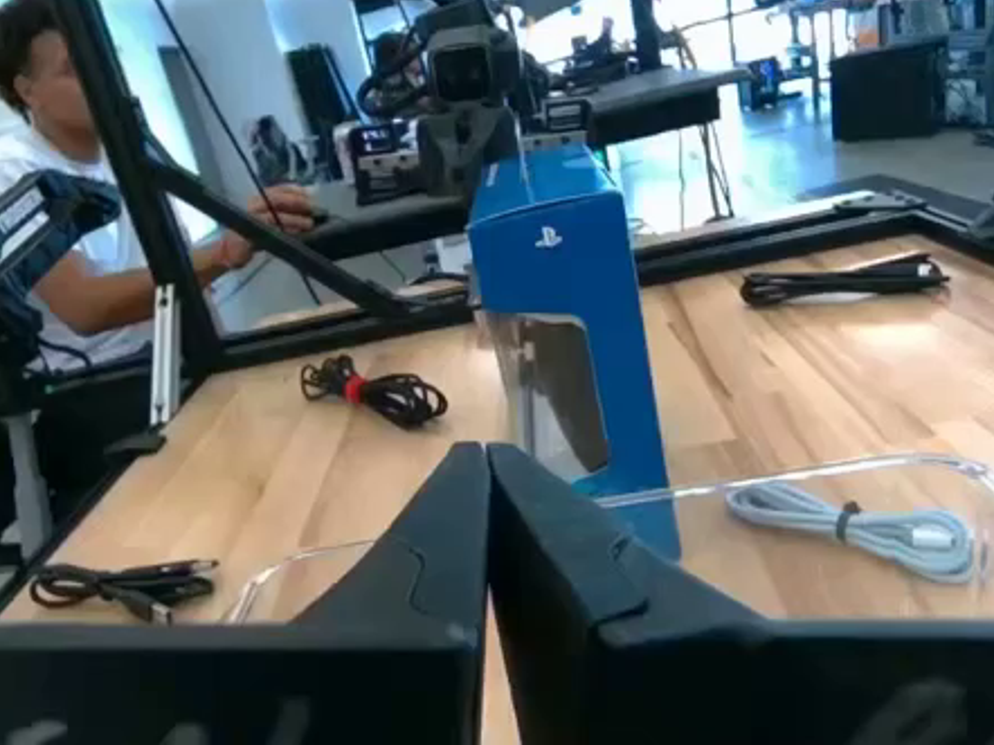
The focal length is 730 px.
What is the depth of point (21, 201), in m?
0.748
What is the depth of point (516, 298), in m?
0.314
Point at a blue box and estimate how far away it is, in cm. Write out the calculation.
Position in the image: (549, 235)
Edges: (494, 339), (640, 311)
Size in the image = sqrt((640 - 494)^2 + (339 - 311)^2) = 149 px
Actual size ≈ 6.5 cm
Depth = focal length * actual size / size in the image = 730 * 6.5 / 149 = 31.8 cm
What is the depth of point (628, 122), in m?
1.214
